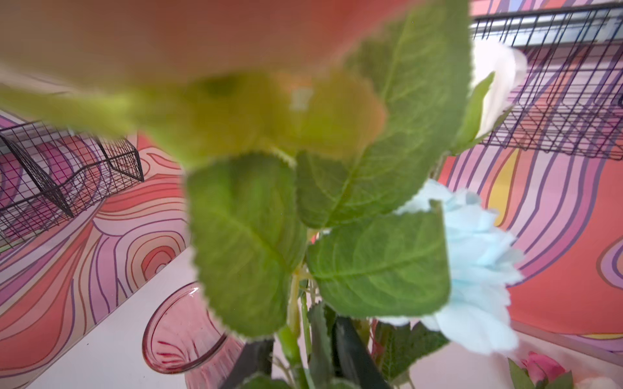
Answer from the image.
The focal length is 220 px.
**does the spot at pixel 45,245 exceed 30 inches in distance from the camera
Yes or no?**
No

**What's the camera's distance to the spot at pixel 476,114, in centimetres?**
11.8 centimetres, roughly.

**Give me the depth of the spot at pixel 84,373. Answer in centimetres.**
It's roughly 40.5 centimetres from the lens.

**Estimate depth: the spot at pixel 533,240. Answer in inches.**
Its depth is about 14.4 inches.

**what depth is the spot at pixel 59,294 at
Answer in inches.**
18.5 inches or so.

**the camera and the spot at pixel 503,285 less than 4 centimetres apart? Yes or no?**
No

